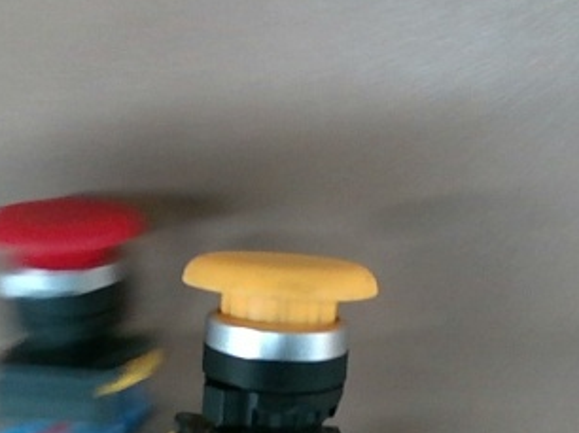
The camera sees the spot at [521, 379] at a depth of 20.4 centimetres.
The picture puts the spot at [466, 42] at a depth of 19.1 centimetres.
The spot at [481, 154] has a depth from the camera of 19.5 centimetres.
